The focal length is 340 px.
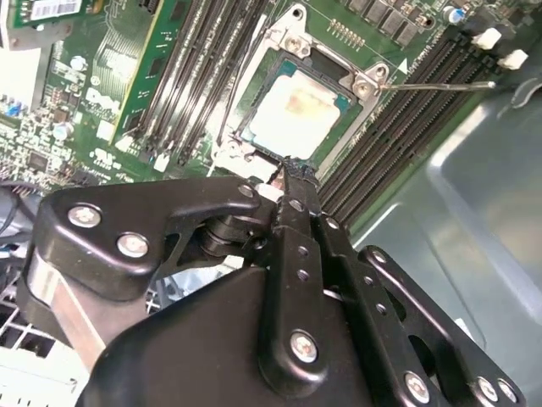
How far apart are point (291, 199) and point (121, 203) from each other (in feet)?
0.213

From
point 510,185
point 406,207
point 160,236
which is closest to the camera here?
point 160,236

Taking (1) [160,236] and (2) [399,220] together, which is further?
(2) [399,220]

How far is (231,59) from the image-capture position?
18.4 cm

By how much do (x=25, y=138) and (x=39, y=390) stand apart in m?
0.174

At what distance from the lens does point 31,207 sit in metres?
0.251

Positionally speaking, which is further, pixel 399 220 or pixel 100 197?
pixel 399 220

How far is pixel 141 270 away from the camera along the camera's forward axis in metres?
0.066

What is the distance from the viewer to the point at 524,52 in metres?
0.167

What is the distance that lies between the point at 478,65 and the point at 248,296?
0.186 metres

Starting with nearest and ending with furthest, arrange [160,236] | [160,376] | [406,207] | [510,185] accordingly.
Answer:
[160,376] < [160,236] < [510,185] < [406,207]

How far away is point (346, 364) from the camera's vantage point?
0.072 metres

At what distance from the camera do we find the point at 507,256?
0.147 metres

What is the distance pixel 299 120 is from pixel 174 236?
125 mm

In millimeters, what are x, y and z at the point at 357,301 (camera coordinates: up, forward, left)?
(-25, 84, -22)

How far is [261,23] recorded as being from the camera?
0.572 ft

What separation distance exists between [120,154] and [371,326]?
0.196 meters

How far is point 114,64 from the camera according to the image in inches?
7.38

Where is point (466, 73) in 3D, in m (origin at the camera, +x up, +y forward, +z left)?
(0.072, 0.186, -0.110)

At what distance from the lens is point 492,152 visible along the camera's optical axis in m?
0.181

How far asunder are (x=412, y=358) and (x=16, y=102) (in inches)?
9.34

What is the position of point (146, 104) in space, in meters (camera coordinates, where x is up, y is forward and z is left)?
(0.055, 0.189, 0.070)

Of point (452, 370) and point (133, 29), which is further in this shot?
point (133, 29)
